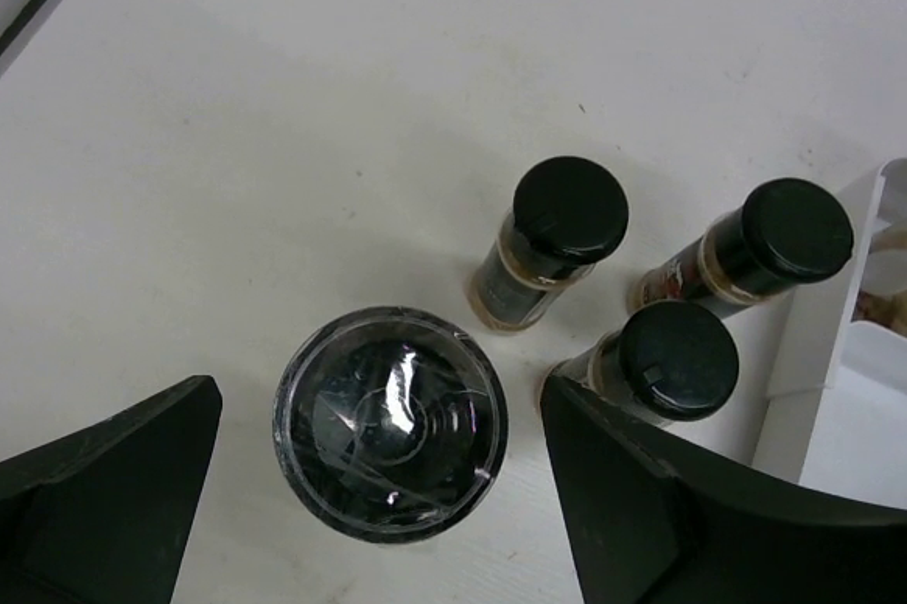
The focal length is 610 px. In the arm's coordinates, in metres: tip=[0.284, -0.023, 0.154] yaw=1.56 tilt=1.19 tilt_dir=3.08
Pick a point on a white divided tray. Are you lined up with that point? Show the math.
White divided tray: pixel (833, 438)
Going straight down, the gripper lands at: (375, 397)
Offset right in the image ≈ 0.236 m
Offset up in the image ≈ 0.005 m, after correcting for the viewing angle (in raw pixels, the point is below the landing spot)
Image right, in the arm's axes = (cos(yaw), sin(yaw)) = (cos(1.56), sin(1.56)) = (0.011, 1.000)
Image up, in the arm's axes = (-sin(yaw), cos(yaw)) = (-1.000, 0.011)
Move = offset right × image right + offset up × image up = 0.236 × (0.011, 1.000) + 0.005 × (-1.000, 0.011) = (-0.002, 0.236) m
Target = tip + move = (0.284, -0.023) + (-0.002, 0.236) = (0.282, 0.213) m
Length of the move = √((-0.002)² + 0.236²) = 0.236 m
Lined up (within 0.02 m)? 0.236 ≥ 0.02, so no
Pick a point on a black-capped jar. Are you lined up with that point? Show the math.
Black-capped jar: pixel (567, 221)
Going straight down, the gripper lands at: (375, 397)
Offset right in the image ≈ 0.067 m
Offset up in the image ≈ 0.066 m
Image right, in the arm's axes = (cos(yaw), sin(yaw)) = (cos(1.56), sin(1.56)) = (0.011, 1.000)
Image up, in the arm's axes = (-sin(yaw), cos(yaw)) = (-1.000, 0.011)
Move = offset right × image right + offset up × image up = 0.067 × (0.011, 1.000) + 0.066 × (-1.000, 0.011) = (-0.065, 0.068) m
Target = tip + move = (0.284, -0.023) + (-0.065, 0.068) = (0.219, 0.045) m
Length of the move = √((-0.065)² + 0.068²) = 0.094 m
Lined up (within 0.02 m)? 0.094 ≥ 0.02, so no
